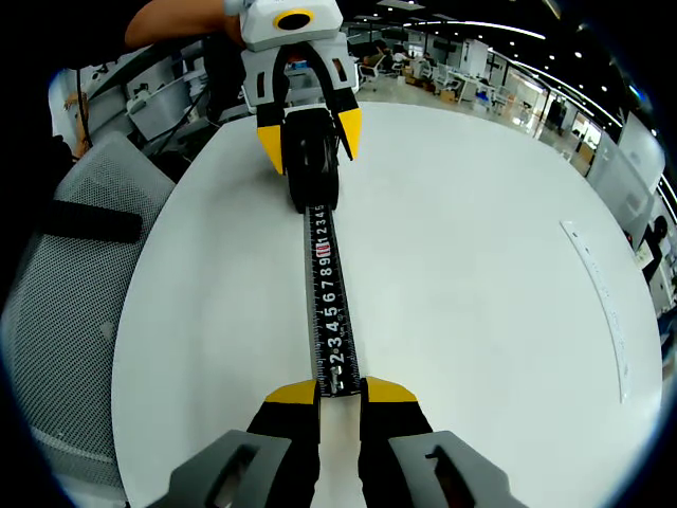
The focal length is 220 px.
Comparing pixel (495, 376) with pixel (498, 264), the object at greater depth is pixel (498, 264).
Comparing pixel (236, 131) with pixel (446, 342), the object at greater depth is pixel (236, 131).
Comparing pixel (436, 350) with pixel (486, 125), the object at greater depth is pixel (486, 125).
